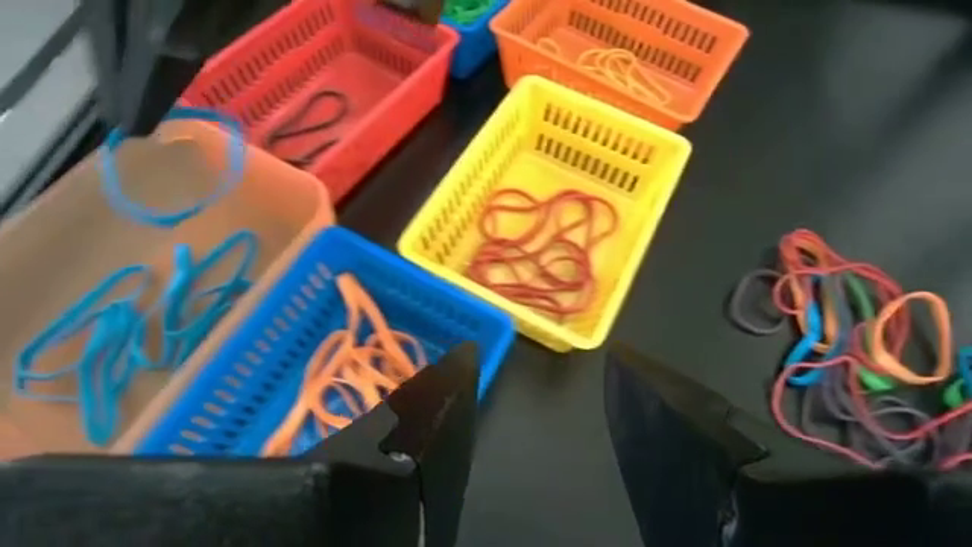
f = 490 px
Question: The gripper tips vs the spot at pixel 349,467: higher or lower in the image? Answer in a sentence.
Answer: The gripper tips are higher in the image.

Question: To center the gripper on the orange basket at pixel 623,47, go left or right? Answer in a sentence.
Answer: To bring the tool in line with the orange basket at pixel 623,47, nudge it right.

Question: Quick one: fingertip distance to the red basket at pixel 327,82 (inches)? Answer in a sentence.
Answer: From the end effector fingertips to the red basket at pixel 327,82 it is 13.5 in.

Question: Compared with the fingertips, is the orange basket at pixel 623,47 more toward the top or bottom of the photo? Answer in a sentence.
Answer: The orange basket at pixel 623,47 is nearer the top of the photo than the fingertips.

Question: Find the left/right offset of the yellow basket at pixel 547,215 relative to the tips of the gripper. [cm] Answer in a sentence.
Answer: The lateral offset of the yellow basket at pixel 547,215 from the gripper fingertips is 2.7 cm to the right.

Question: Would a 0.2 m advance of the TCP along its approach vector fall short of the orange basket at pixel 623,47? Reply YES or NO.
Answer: YES

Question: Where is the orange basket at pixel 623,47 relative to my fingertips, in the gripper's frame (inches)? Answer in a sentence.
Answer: It's 3.8 in to the right, 3.8 in up and 13.5 in forward.

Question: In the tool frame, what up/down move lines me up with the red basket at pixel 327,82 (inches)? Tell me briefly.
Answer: Go 2.7 in up.

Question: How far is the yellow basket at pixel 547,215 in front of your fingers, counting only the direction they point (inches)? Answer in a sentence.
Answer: Only counting the approach direction, the yellow basket at pixel 547,215 is forward of the fingertip plane by 8.9 in.

